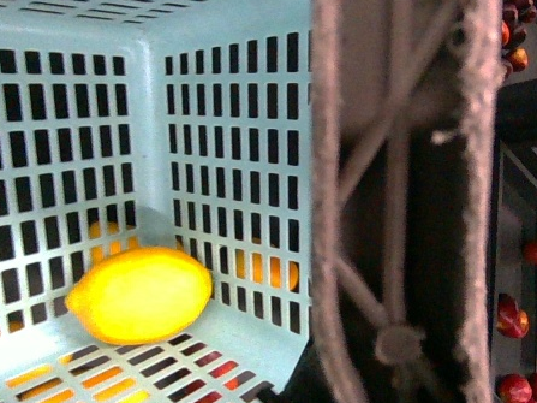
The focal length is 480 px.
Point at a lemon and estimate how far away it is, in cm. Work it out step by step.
Location: (138, 297)
Edge pixels: (115, 255), (169, 336)
Apparent size = √((169 - 115)² + (336 - 255)²) = 97 px
Real size ≈ 6.2 cm
Depth = focal length · real size / apparent size = 480 · 6.2 / 97 = 30.7 cm
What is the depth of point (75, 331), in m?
0.31
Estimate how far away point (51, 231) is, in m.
0.29
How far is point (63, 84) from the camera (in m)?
0.29
